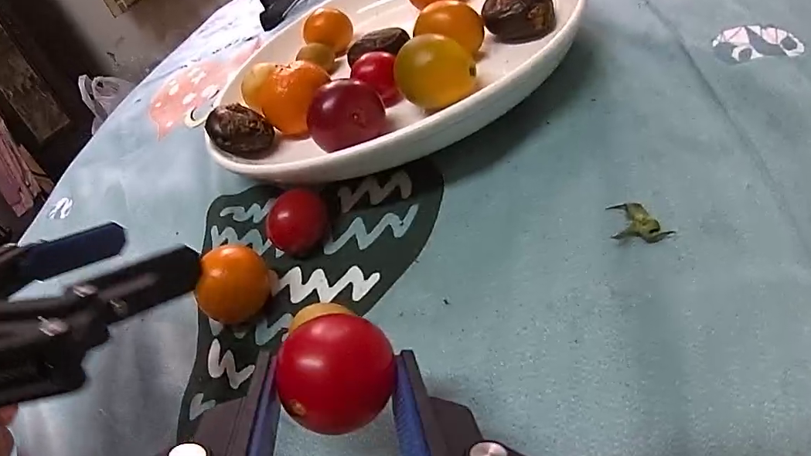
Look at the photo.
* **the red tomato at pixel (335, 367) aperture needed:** 2.8 centimetres
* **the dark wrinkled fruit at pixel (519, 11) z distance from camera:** 22.6 centimetres
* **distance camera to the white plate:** 18.3 centimetres
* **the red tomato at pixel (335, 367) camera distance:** 10.5 centimetres
